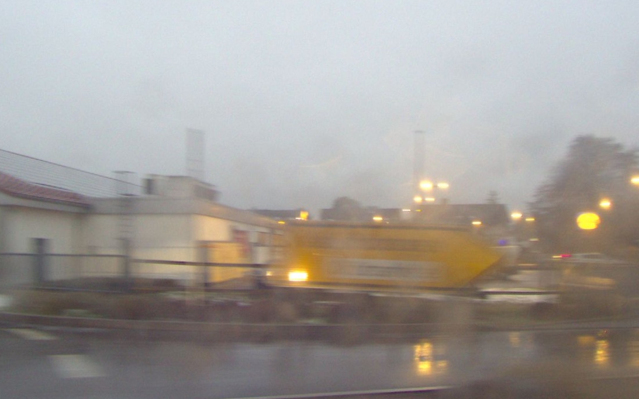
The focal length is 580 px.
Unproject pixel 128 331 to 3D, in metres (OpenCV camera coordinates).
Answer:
(-3.58, 2.37, 10.36)

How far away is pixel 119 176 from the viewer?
85.6ft

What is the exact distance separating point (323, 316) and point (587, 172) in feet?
26.9

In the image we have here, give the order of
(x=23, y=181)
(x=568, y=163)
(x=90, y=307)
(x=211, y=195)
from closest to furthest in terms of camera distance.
1. (x=568, y=163)
2. (x=90, y=307)
3. (x=23, y=181)
4. (x=211, y=195)

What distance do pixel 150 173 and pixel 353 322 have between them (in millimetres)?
21758

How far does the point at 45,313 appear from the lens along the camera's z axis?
37.2 feet

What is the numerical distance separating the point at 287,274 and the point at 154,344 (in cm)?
743

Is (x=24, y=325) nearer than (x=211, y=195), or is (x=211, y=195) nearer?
(x=24, y=325)

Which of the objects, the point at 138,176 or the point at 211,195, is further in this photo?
the point at 211,195

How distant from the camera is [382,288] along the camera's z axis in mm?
4374

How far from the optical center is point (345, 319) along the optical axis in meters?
11.7

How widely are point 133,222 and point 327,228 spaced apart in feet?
77.3

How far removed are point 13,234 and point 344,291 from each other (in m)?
21.0

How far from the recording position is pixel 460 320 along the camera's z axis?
12.7 metres

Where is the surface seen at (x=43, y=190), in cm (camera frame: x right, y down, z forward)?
(-1210, -40, 2430)

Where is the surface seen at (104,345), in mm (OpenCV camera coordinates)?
(-4224, 2751, 10806)

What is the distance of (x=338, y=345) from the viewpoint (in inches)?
448

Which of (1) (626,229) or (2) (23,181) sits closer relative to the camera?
(2) (23,181)

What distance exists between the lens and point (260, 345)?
1150cm

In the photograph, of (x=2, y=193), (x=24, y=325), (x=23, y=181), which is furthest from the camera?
(x=23, y=181)

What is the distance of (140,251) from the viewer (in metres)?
26.2

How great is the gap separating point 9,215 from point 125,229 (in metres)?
5.87

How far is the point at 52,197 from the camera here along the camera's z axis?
78.0 ft
